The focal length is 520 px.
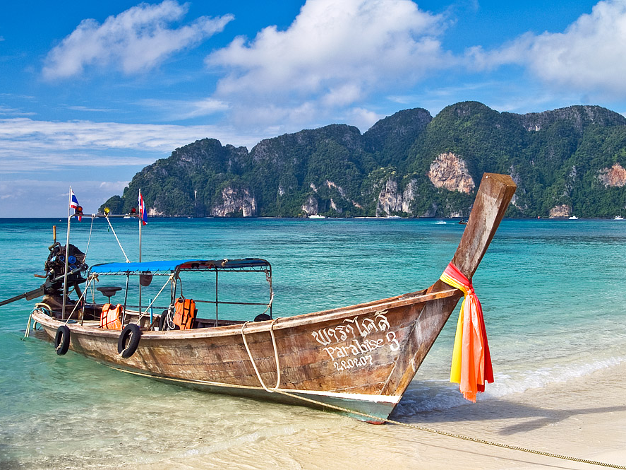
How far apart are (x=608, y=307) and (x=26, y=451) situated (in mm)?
16569

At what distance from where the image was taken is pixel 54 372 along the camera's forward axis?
9.98 meters

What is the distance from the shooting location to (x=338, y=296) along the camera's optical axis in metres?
19.0

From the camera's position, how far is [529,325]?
14.1 meters

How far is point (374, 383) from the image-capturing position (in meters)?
6.42

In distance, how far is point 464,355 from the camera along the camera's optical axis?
565cm

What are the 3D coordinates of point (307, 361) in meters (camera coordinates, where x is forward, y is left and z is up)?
(6.68, 0.07, -1.62)

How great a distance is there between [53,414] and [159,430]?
1933mm

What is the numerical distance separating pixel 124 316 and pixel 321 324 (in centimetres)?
474

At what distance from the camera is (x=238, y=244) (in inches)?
1987

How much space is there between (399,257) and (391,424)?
29975 millimetres

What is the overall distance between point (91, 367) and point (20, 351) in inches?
98.0

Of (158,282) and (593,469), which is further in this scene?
(158,282)

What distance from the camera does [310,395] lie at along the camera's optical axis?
6.94 m

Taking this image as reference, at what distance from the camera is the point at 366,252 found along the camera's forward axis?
41.2 metres

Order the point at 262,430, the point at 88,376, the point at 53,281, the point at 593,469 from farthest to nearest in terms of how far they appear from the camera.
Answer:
1. the point at 53,281
2. the point at 88,376
3. the point at 262,430
4. the point at 593,469

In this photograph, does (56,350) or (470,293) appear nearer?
(470,293)

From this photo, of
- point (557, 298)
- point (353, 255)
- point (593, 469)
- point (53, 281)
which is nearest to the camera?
point (593, 469)

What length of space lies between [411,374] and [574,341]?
7.73 metres

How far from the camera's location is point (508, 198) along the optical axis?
5.40m

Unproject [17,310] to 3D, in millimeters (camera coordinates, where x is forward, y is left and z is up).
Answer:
(16303, 9338, -2389)

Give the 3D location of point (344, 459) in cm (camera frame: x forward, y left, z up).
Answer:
(582, -35, -249)

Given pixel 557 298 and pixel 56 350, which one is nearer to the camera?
pixel 56 350
